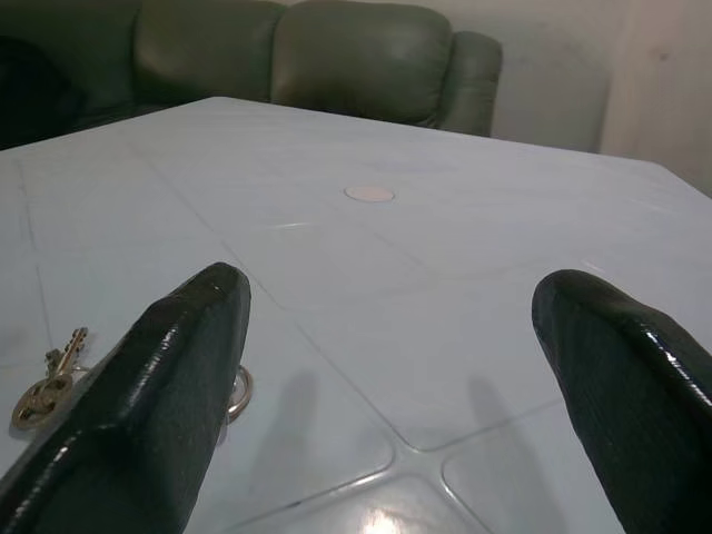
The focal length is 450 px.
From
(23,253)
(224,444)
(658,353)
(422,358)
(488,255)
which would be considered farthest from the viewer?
(488,255)

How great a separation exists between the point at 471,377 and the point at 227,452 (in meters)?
0.115

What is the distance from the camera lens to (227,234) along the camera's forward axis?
33.9 cm

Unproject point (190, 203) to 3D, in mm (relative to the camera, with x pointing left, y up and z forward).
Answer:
(139, 50, 387)

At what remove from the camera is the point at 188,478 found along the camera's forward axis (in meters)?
0.069

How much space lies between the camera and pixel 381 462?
17.2 cm

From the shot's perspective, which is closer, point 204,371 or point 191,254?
point 204,371

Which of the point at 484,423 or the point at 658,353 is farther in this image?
the point at 484,423

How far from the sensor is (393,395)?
20.3 cm

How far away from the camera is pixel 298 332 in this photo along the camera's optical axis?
0.239 meters

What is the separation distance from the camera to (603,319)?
7.7cm

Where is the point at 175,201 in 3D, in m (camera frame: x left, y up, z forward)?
(0.153, 0.050, 0.387)

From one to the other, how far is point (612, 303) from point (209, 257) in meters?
0.264

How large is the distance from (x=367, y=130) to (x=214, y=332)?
2.255 ft

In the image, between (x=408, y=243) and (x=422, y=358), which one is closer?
(x=422, y=358)

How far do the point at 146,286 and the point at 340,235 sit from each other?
14.8 centimetres

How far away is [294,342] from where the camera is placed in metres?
0.231

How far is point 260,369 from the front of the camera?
0.210 meters

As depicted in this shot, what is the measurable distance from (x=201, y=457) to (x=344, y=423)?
0.392ft

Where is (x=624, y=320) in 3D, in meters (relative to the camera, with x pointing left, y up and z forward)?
(-0.044, -0.010, 0.074)

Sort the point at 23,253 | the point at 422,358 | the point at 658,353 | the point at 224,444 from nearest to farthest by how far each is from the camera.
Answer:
the point at 658,353, the point at 224,444, the point at 422,358, the point at 23,253

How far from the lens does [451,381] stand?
0.215m

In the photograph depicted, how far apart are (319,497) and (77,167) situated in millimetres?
417
